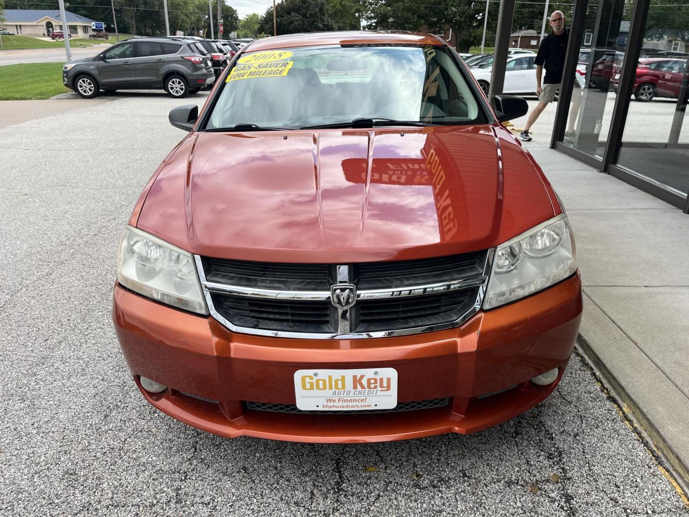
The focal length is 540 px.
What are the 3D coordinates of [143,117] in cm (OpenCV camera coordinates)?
(-452, -318, 1223)

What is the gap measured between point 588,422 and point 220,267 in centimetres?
170

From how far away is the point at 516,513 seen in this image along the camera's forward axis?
1886mm

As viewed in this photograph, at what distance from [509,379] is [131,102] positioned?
1544cm

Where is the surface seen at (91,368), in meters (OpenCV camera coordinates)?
(-1.30, 0.57, 2.80)

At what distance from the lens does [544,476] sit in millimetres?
2057

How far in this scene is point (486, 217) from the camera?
1.93 metres

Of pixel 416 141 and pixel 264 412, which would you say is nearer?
pixel 264 412

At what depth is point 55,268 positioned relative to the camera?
4.09 m

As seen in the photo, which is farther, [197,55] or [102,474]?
[197,55]

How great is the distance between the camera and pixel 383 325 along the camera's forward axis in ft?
5.97

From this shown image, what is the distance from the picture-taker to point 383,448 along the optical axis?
2.21 metres

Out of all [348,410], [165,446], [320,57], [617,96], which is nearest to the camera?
[348,410]

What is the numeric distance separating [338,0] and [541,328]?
8402cm

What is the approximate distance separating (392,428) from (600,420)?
110cm

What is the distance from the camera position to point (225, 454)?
2.20m

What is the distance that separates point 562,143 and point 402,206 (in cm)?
733

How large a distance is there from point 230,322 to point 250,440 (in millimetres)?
698

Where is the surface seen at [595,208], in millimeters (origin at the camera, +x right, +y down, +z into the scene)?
(2424, -483, 5246)

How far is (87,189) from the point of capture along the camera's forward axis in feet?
20.7

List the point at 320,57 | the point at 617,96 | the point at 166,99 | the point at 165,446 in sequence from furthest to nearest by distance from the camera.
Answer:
the point at 166,99, the point at 617,96, the point at 320,57, the point at 165,446

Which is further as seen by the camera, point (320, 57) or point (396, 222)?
point (320, 57)

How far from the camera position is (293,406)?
6.08 feet
